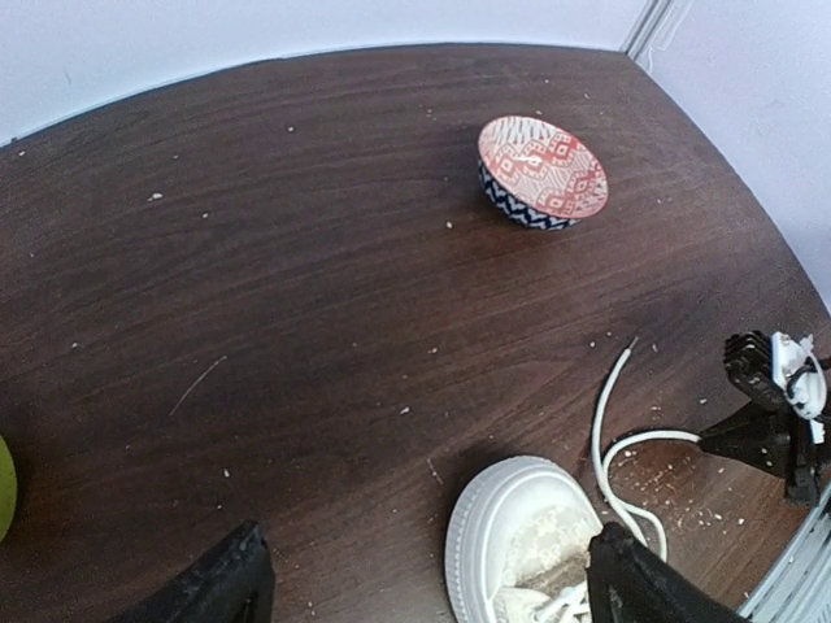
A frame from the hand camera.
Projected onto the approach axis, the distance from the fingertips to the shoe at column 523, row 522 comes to 9cm.
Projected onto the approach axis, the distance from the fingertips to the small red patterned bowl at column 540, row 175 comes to 35cm.
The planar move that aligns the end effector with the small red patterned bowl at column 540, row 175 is 10cm to the right and 6cm up.
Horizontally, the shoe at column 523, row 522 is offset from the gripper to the right.
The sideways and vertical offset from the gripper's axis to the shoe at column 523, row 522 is 5cm to the right and 10cm down.
